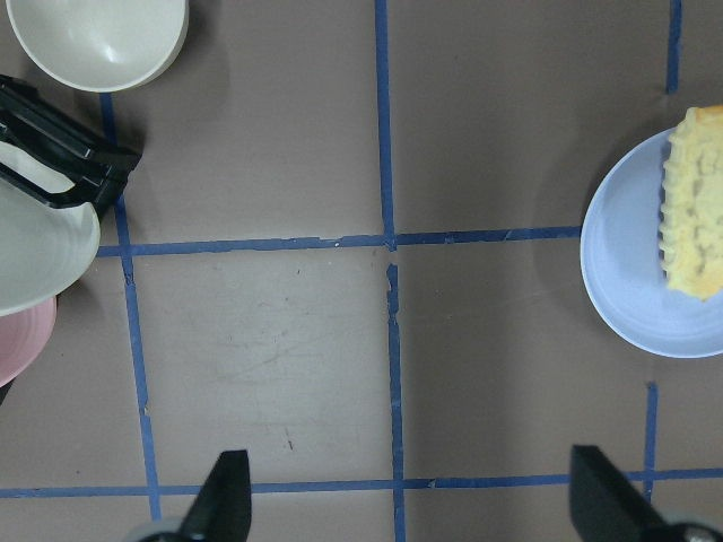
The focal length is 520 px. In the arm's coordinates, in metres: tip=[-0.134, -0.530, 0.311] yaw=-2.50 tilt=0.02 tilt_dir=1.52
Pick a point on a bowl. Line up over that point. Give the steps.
Bowl: at (98, 45)
Where the gripper would land: (384, 291)
Gap right in the image ≈ -0.239 m
Gap up in the image ≈ 0.217 m
Image right, in the arm's axes = (cos(yaw), sin(yaw)) = (cos(-2.50), sin(-2.50)) = (-0.801, -0.598)
Image up, in the arm's axes = (-sin(yaw), cos(yaw)) = (0.598, -0.801)
Move = gap right * image right + gap up * image up = -0.239 * (-0.801, -0.598) + 0.217 * (0.598, -0.801) = (0.321, -0.031) m
Goal = tip + move = (-0.134, -0.530) + (0.321, -0.031) = (0.187, -0.561) m
Distance to move = sqrt(0.321^2 + (-0.031)^2) = 0.322 m
Lined up before the move (within 0.02 m)? 0.322 >= 0.02, so no
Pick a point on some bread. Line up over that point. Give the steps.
Bread: at (691, 209)
Where the gripper would land: (384, 291)
Gap right in the image ≈ 0.254 m
Gap up in the image ≈ 0.071 m
Image right, in the arm's axes = (cos(yaw), sin(yaw)) = (cos(-2.50), sin(-2.50)) = (-0.801, -0.598)
Image up, in the arm's axes = (-sin(yaw), cos(yaw)) = (0.598, -0.801)
Move = gap right * image right + gap up * image up = 0.254 * (-0.801, -0.598) + 0.071 * (0.598, -0.801) = (-0.161, -0.209) m
Goal = tip + move = (-0.134, -0.530) + (-0.161, -0.209) = (-0.295, -0.739) m
Distance to move = sqrt((-0.161)^2 + (-0.209)^2) = 0.264 m
Lined up before the move (within 0.02 m)? 0.264 >= 0.02, so no
